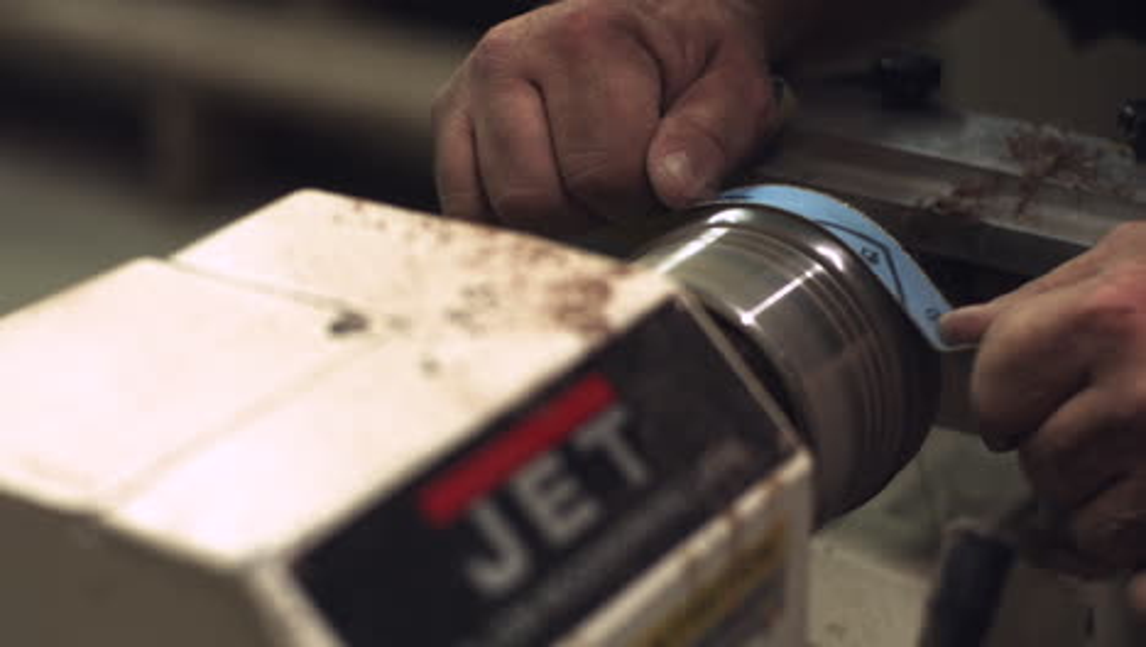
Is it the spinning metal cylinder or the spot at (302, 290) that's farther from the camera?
the spinning metal cylinder
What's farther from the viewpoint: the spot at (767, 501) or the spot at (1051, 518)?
the spot at (1051, 518)
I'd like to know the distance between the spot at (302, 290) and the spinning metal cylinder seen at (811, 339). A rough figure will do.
18 cm
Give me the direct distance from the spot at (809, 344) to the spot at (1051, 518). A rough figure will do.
10 cm
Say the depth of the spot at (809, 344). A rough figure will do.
72 cm
